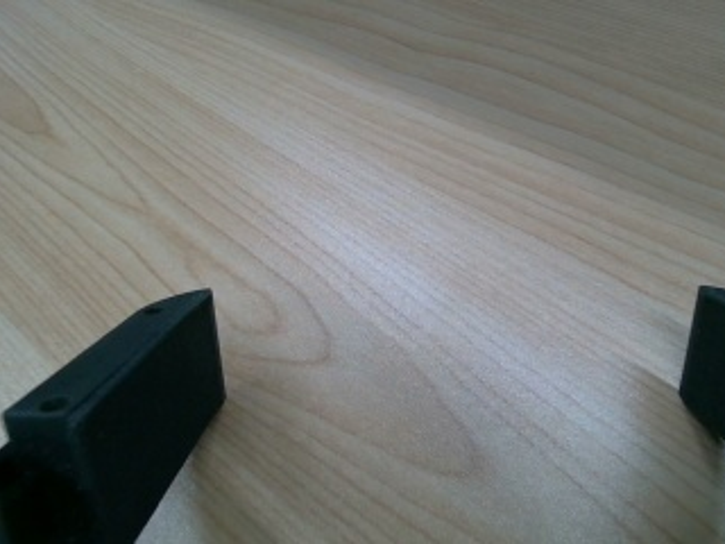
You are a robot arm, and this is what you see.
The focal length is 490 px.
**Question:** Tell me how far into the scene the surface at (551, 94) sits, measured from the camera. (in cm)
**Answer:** 17.6 cm

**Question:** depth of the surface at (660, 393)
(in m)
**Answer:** 0.101 m

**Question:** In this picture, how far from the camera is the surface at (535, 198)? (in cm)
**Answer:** 14.4 cm

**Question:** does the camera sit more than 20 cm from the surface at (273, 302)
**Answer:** no

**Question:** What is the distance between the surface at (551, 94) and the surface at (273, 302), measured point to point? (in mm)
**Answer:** 127 mm

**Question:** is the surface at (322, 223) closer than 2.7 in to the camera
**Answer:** no

